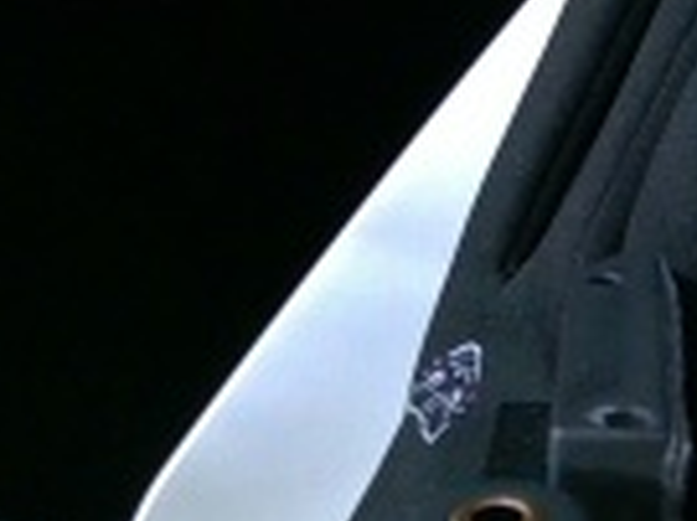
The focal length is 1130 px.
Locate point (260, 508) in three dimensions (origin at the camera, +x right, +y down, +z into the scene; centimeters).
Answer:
(-2.9, 8.9, 42.3)

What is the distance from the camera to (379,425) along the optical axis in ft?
1.398

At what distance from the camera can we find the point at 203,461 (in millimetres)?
416

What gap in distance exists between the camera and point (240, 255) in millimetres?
1062

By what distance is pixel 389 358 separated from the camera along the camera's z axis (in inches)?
16.53

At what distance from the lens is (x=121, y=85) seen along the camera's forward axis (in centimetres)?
99.0

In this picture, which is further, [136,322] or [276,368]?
[136,322]

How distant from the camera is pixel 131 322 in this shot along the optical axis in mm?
1054

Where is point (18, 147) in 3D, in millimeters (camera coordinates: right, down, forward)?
(-253, -91, 985)

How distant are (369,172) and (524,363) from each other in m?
0.951

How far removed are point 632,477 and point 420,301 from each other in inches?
13.52

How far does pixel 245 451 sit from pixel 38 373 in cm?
66.4

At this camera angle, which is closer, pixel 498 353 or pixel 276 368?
pixel 498 353

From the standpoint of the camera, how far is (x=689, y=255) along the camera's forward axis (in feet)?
0.310

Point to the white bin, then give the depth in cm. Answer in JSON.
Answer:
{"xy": [317, 389], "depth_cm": 41.7}

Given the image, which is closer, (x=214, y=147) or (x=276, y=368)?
(x=276, y=368)

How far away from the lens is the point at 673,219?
0.315ft
